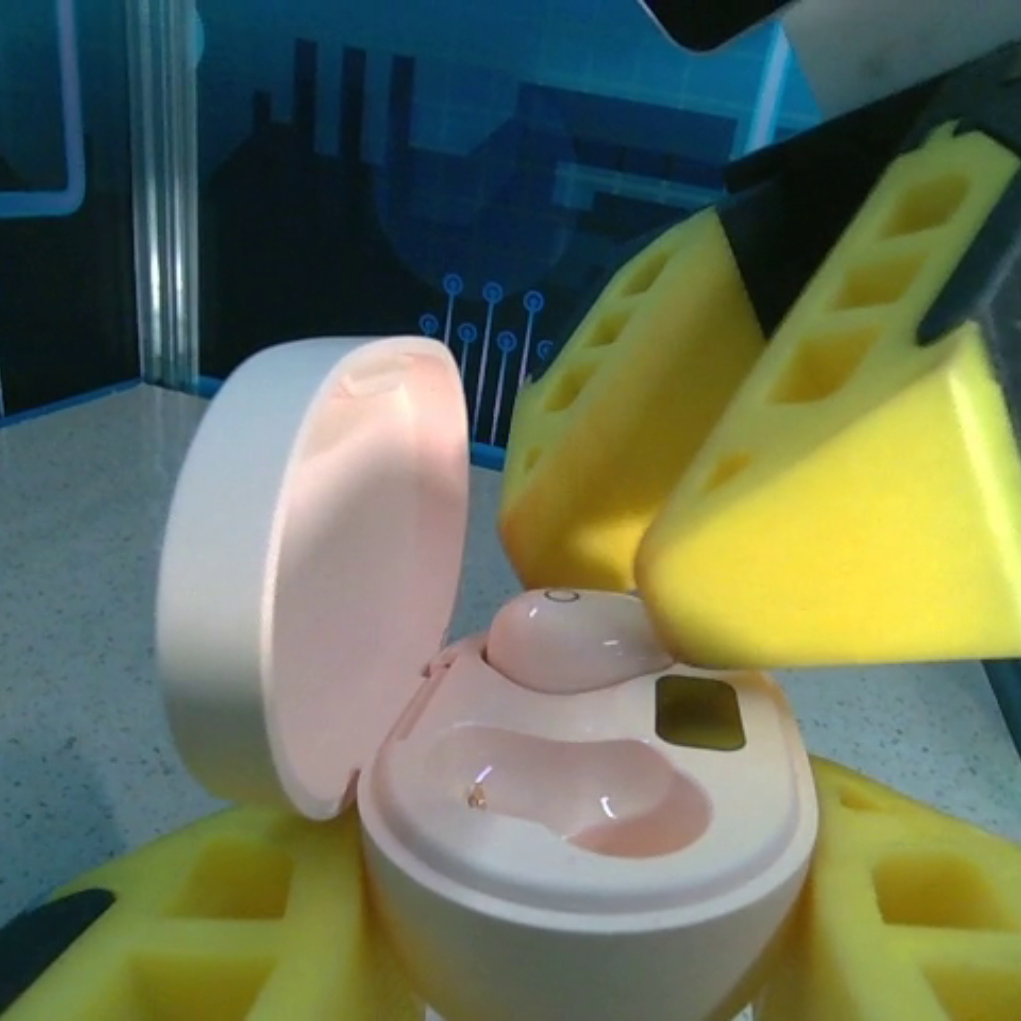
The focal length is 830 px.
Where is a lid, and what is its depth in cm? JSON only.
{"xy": [315, 522], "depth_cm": 7.5}
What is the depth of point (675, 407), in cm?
12.3
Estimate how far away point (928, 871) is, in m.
0.07
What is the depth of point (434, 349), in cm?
8.8
